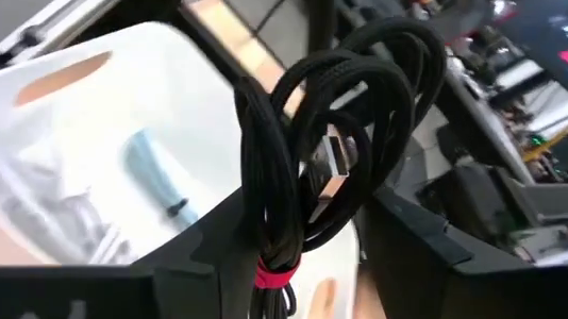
**Is the white bin seen at (6, 100) found on the right side of the jaws from the camera's view?**
No.

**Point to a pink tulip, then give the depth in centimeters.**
Not in frame.

